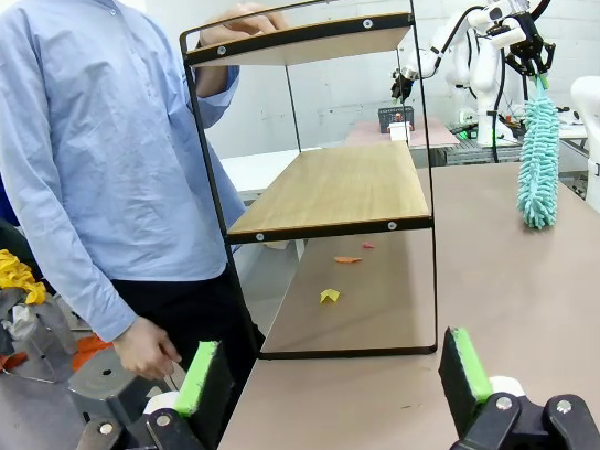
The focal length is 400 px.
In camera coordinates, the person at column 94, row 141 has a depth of 50.2 cm.
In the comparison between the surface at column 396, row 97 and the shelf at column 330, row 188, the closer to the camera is the shelf at column 330, row 188.
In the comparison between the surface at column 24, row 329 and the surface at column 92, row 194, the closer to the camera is the surface at column 92, row 194.
